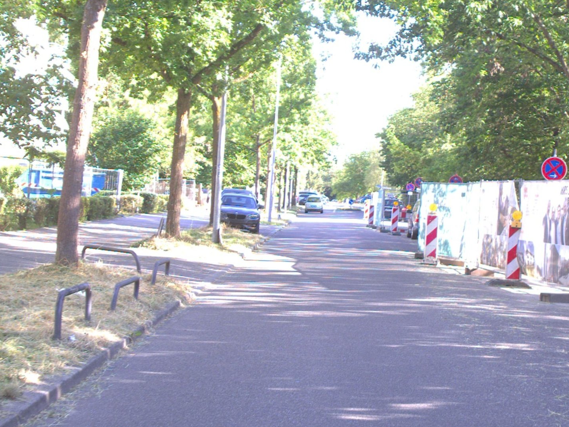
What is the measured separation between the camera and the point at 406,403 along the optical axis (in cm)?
1024

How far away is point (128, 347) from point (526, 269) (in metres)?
14.1

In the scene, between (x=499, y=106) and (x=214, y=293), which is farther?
(x=499, y=106)

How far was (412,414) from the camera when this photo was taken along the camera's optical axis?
964 cm

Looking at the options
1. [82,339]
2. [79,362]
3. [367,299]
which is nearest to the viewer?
[79,362]

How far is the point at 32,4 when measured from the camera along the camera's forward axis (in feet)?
89.3

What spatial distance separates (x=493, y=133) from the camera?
49764 mm

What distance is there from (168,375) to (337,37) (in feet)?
104

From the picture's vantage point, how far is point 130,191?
60899 mm

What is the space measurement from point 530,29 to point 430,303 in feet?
75.2

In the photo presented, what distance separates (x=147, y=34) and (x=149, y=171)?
40805 millimetres

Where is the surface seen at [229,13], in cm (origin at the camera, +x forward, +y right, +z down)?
(2895, -118, -423)

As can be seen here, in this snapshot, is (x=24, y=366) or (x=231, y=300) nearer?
(x=24, y=366)

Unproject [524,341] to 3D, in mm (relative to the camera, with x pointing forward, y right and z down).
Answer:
(14959, 2637, 1394)

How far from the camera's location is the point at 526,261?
83.6ft

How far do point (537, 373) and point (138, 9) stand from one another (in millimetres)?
18515

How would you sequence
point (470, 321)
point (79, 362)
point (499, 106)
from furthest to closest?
point (499, 106), point (470, 321), point (79, 362)

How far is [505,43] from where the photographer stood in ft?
137

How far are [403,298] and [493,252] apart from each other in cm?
810

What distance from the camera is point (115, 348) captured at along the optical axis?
12407mm

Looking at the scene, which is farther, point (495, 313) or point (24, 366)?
point (495, 313)

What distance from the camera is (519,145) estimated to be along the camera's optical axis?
48258 millimetres

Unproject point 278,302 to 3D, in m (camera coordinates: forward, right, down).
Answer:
(19.26, -0.09, 1.25)
